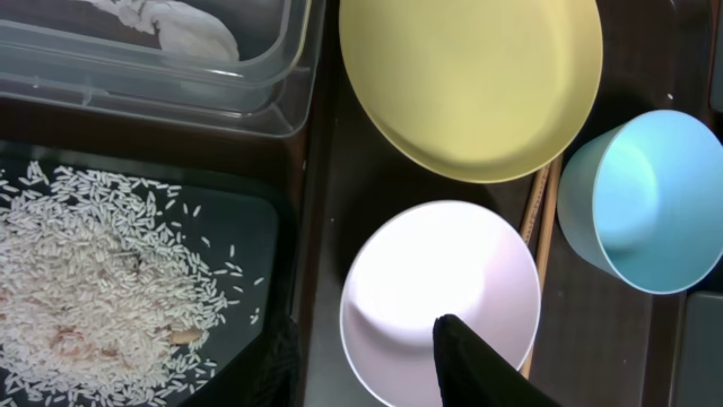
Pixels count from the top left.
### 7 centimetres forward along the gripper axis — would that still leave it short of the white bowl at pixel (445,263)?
Yep.

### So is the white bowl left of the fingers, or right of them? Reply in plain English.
Right, as far as I can tell.

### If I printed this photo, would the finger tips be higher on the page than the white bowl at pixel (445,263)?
Nope.

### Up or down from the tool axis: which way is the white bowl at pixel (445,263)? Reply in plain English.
Move the gripper down.

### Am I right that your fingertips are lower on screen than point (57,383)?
Nope.

